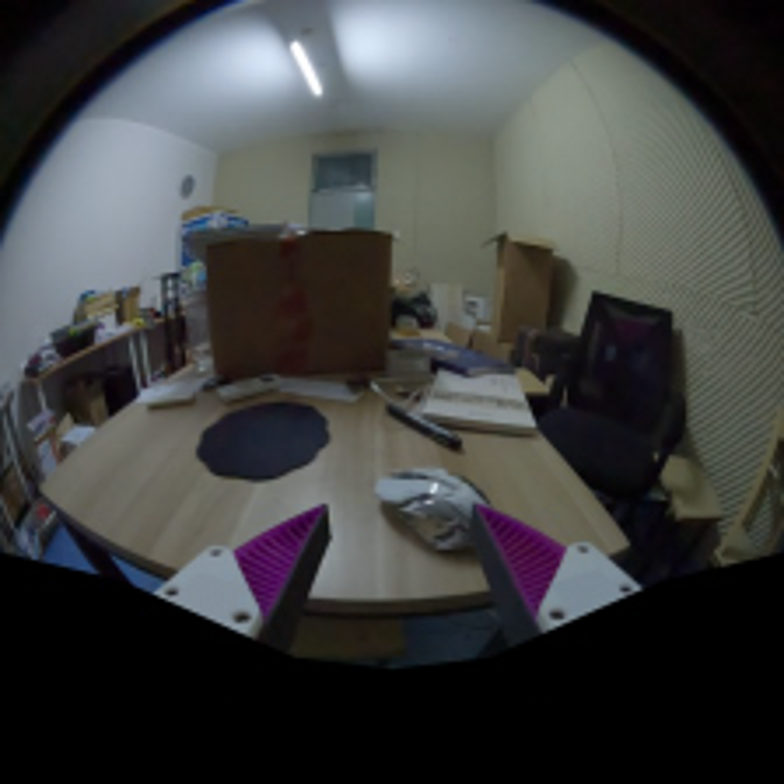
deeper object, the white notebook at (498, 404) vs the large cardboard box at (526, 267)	the large cardboard box
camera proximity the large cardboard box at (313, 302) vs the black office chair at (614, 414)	the large cardboard box
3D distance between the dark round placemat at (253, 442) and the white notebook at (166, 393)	34.5 cm
